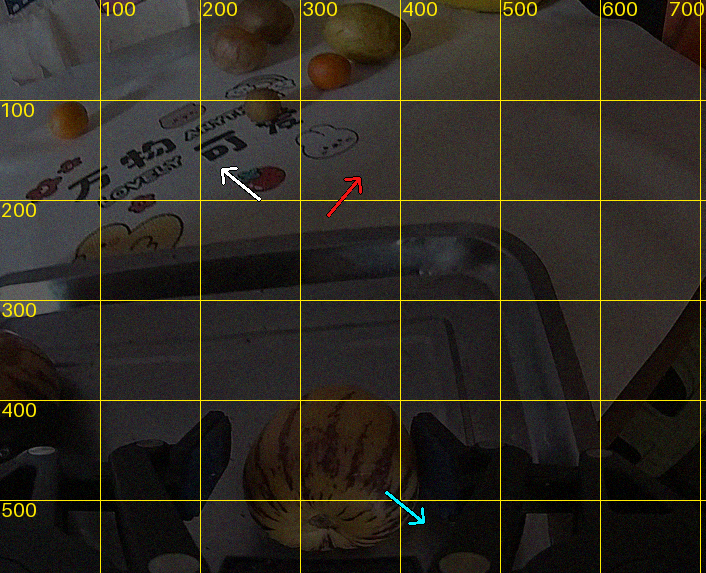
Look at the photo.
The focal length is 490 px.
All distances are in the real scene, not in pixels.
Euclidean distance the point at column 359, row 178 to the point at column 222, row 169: 9 centimeters.
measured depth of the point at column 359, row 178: 29 centimeters.
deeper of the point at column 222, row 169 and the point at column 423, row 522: The point at column 222, row 169.
